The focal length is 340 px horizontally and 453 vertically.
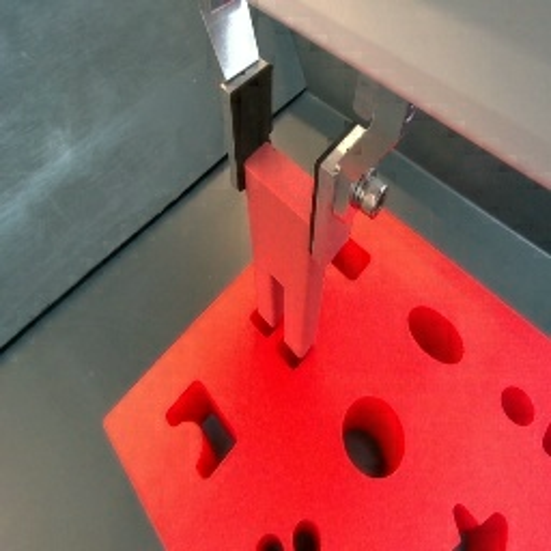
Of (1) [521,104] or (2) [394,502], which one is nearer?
(1) [521,104]

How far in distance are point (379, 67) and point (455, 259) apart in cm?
27.1

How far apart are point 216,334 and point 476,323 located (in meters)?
0.17

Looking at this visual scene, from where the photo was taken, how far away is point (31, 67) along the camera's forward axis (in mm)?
297

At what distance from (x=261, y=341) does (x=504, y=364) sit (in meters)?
0.15

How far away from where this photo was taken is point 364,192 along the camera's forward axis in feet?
0.34

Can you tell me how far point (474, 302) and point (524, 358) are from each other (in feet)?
0.12

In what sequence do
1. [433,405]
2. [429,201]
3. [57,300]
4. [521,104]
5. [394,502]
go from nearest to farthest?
[521,104], [394,502], [433,405], [57,300], [429,201]

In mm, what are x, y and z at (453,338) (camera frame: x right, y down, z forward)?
(124, 32, 225)

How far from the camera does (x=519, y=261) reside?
0.30 metres

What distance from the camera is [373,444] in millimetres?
229

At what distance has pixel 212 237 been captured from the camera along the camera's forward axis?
32.8 centimetres

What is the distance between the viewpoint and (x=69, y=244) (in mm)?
305

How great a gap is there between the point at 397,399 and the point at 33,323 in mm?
303

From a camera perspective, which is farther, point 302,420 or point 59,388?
point 59,388

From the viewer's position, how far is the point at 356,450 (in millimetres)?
229

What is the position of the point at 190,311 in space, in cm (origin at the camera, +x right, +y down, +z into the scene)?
(-6.9, 2.3, 29.4)

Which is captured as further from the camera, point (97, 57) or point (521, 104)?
point (97, 57)

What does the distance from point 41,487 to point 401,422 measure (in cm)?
24.8

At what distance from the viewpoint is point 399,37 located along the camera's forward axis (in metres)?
0.07

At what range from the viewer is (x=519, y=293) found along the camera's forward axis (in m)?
0.29

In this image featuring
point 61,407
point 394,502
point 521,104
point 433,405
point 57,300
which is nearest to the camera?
point 521,104

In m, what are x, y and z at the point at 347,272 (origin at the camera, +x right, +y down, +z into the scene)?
(0.066, -0.002, 0.282)
